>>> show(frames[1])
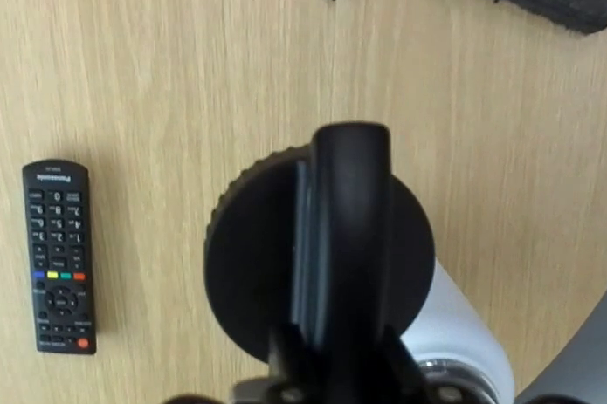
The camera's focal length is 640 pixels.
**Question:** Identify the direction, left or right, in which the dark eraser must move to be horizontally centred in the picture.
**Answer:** Left.

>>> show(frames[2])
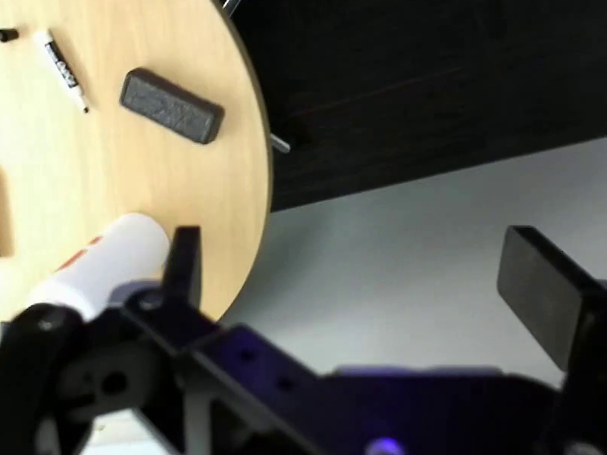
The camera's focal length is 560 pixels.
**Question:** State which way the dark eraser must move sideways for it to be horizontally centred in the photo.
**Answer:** Right.

